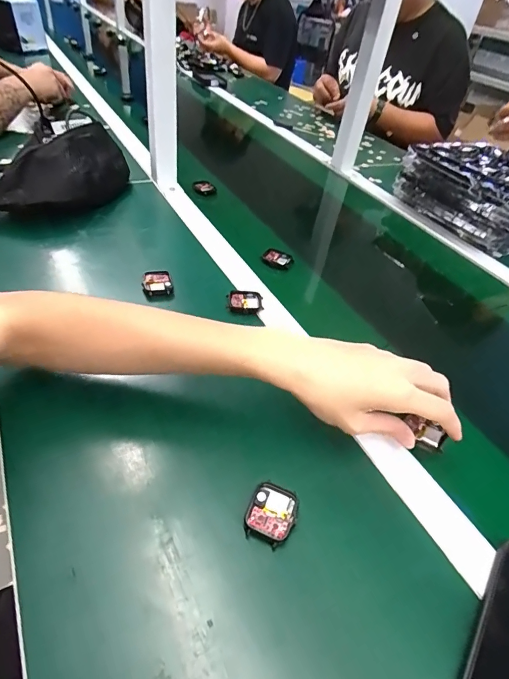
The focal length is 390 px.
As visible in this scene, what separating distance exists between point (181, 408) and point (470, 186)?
2.109 feet

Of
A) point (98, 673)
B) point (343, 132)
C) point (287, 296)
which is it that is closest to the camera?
point (98, 673)

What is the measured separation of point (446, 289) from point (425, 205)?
17.6 cm

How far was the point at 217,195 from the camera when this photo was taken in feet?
2.421

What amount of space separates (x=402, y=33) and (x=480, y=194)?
0.773m

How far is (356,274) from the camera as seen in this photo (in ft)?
6.110

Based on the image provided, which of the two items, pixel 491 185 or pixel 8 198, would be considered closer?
pixel 8 198

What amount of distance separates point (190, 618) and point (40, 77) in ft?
3.495

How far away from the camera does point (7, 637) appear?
1.243 feet

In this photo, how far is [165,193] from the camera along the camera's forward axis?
75.0 centimetres

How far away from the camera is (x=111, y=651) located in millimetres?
254

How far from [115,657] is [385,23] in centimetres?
98.8

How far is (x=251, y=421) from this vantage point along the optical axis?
0.431 metres

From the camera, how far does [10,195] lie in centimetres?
59.1

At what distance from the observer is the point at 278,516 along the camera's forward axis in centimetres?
32.0

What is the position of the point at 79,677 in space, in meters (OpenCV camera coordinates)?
(-0.108, 0.209, 0.243)

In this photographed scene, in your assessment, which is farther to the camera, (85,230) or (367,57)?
(367,57)

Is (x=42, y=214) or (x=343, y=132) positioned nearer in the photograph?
(x=42, y=214)

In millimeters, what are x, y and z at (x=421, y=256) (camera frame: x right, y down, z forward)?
(362, -179, 851)

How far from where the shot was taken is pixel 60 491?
0.324 m

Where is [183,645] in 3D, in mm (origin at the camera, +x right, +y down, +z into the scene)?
(-47, 201, 259)

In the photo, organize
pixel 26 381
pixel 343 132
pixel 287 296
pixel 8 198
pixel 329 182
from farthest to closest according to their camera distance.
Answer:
pixel 287 296
pixel 329 182
pixel 343 132
pixel 8 198
pixel 26 381

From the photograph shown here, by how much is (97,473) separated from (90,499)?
0.074ft
